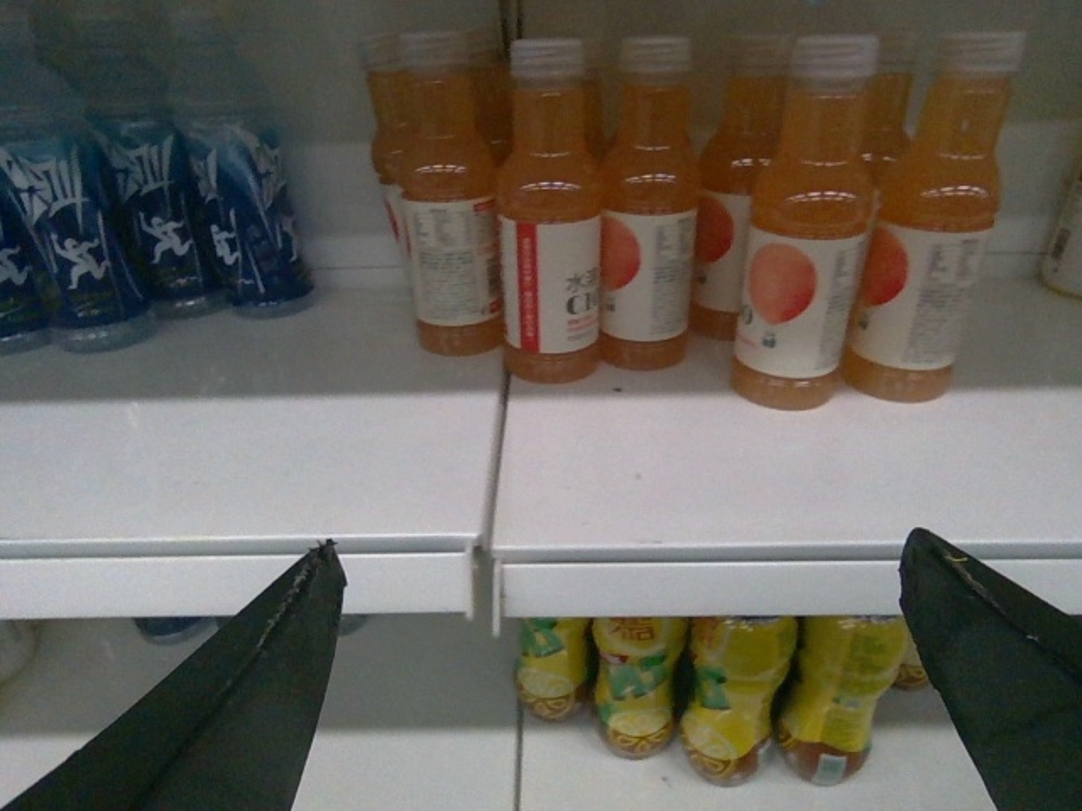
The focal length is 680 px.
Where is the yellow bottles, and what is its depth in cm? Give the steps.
Position in the image: (727, 693)
Edge pixels: (690, 692), (774, 702)
Size in the image = √((774 - 690)² + (702 - 692)²) = 85 px
Physical size ≈ 5.6 cm
Depth = focal length × physical size / size in the image = 680 × 5.6 / 85 = 44.8 cm
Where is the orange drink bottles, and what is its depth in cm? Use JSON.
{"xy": [550, 237], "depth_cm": 38.7}
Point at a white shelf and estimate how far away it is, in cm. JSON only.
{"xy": [677, 490], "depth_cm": 34.7}
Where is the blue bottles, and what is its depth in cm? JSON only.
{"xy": [154, 210], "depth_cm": 49.7}
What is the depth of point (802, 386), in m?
0.396
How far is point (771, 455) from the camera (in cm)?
37.2
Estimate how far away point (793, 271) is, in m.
0.361
